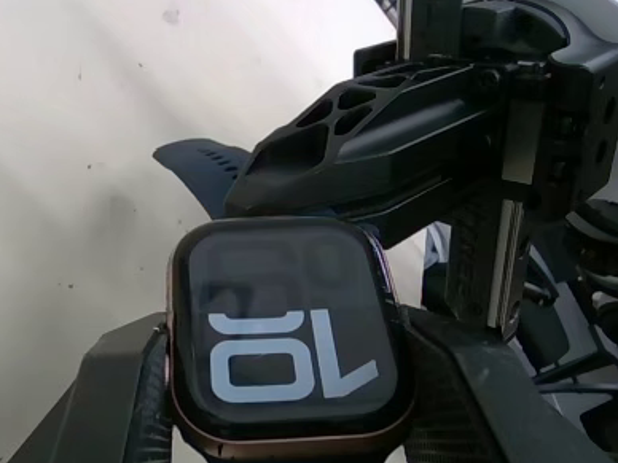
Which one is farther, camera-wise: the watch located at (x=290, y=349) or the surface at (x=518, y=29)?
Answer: the surface at (x=518, y=29)
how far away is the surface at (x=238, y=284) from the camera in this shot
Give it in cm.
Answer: around 9.6 cm
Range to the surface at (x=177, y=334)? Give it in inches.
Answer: around 3.5 in
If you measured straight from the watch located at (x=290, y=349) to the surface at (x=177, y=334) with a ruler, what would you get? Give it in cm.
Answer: around 1.6 cm
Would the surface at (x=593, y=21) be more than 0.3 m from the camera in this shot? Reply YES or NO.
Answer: NO
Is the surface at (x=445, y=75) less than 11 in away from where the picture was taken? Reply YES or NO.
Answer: YES
